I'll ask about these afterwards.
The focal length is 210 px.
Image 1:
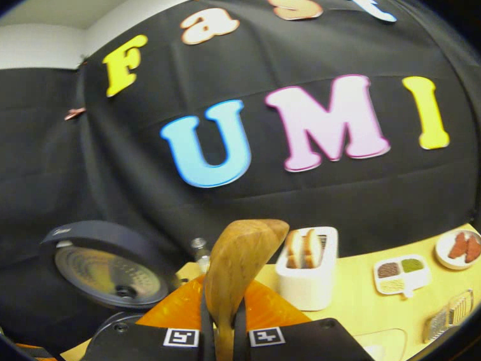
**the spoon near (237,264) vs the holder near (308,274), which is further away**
the holder

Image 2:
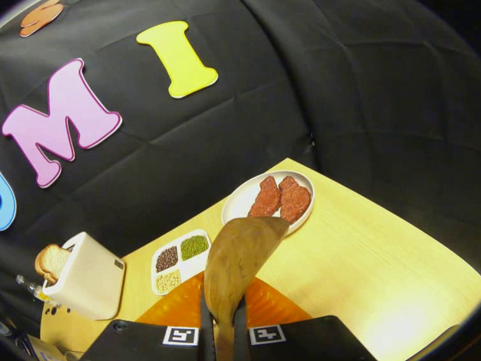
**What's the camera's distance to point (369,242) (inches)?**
around 10.7 in

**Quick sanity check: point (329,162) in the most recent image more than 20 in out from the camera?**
yep

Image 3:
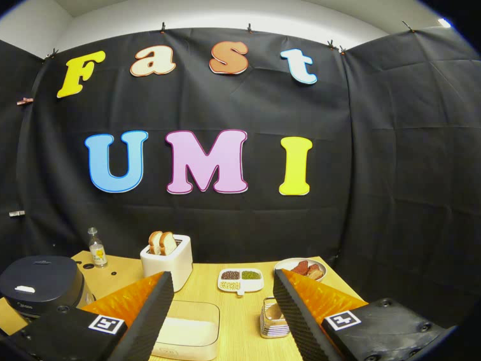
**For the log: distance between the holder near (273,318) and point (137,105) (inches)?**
around 40.4 in

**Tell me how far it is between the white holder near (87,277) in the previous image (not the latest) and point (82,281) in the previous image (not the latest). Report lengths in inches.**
around 0.9 in

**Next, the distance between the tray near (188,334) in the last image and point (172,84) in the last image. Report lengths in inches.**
around 42.5 in

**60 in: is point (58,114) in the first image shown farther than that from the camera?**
nope

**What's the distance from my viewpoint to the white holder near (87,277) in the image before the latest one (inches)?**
around 11.8 in

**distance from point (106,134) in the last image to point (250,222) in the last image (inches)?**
around 32.6 in

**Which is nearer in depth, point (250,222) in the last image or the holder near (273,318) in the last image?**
the holder near (273,318) in the last image

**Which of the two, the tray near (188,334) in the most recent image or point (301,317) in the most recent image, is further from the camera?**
the tray near (188,334) in the most recent image

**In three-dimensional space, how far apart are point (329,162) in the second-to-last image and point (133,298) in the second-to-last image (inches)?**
around 36.2 in

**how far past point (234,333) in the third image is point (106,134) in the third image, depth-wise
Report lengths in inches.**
around 14.8 in

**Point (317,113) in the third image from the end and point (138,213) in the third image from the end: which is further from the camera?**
point (138,213) in the third image from the end

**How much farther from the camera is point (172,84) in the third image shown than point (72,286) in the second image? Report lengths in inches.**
22.7 in

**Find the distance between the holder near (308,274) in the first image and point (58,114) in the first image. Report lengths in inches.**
around 58.3 in

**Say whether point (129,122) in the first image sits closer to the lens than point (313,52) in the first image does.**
nope

